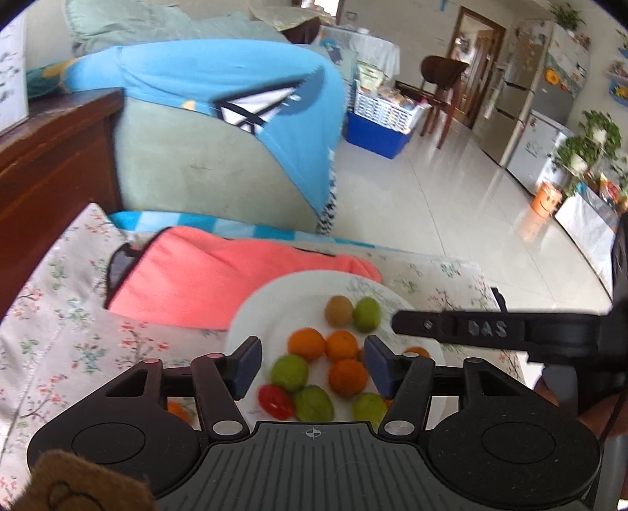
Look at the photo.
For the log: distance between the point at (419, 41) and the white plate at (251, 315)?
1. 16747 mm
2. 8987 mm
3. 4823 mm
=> 3. 4823 mm
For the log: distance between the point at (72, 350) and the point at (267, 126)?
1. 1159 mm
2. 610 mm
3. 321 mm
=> 3. 321 mm
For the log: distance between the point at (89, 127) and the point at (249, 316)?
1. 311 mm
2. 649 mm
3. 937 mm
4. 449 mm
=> 1. 311 mm
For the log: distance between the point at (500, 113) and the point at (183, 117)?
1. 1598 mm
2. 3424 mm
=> 2. 3424 mm
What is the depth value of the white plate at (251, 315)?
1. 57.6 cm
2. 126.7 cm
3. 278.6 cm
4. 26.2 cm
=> 4. 26.2 cm
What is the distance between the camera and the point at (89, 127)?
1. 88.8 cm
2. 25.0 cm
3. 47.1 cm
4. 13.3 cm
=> 2. 25.0 cm
